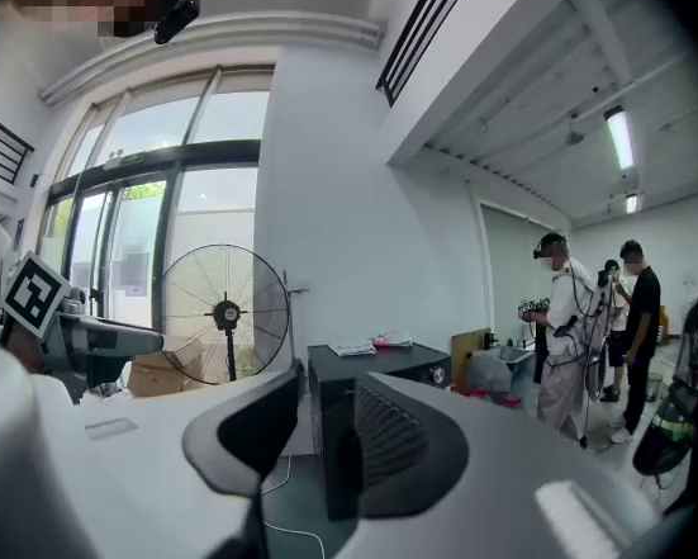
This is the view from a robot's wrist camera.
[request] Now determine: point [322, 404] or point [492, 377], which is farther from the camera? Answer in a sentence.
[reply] It's point [492, 377].
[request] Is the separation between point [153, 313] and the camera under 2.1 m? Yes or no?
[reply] yes
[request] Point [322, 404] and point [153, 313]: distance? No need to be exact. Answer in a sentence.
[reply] It's about 1.7 m.
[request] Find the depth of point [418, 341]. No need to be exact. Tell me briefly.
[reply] Roughly 1.6 m from the viewpoint.
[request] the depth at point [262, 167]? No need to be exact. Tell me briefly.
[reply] 1.3 m.
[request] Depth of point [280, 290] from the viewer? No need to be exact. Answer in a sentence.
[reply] The depth is 1.2 m.
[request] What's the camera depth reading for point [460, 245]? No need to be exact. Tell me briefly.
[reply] 1.8 m, roughly.
